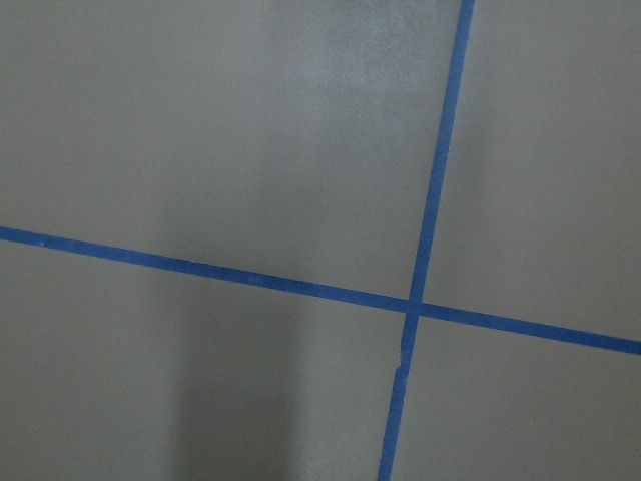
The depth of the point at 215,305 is 35.1 centimetres.
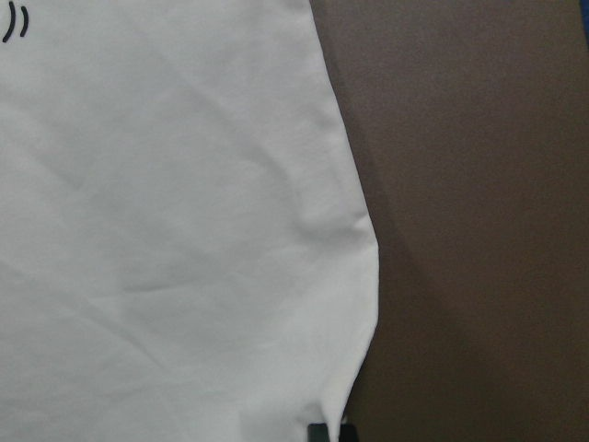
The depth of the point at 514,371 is 20.0 centimetres.
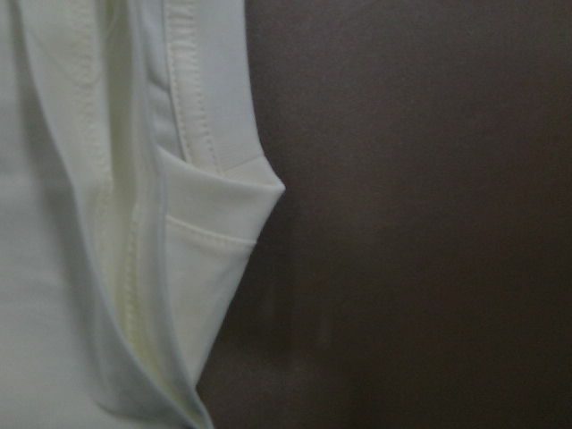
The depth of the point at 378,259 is 16.7 centimetres.
